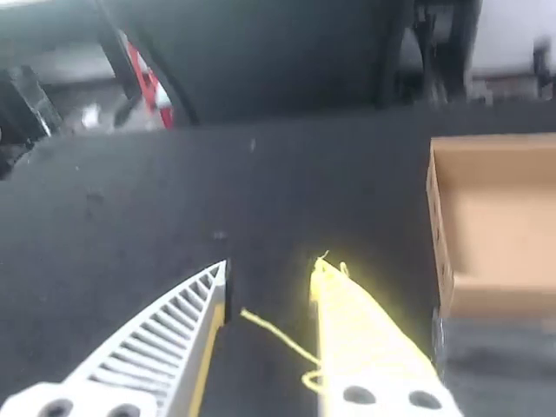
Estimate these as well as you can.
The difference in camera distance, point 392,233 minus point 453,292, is 87mm.
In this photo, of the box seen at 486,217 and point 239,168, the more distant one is point 239,168.
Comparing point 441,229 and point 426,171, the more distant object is point 426,171.
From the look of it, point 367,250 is 355mm from the camera.
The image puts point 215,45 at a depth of 592mm.
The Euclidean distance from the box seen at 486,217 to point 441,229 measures 61mm.
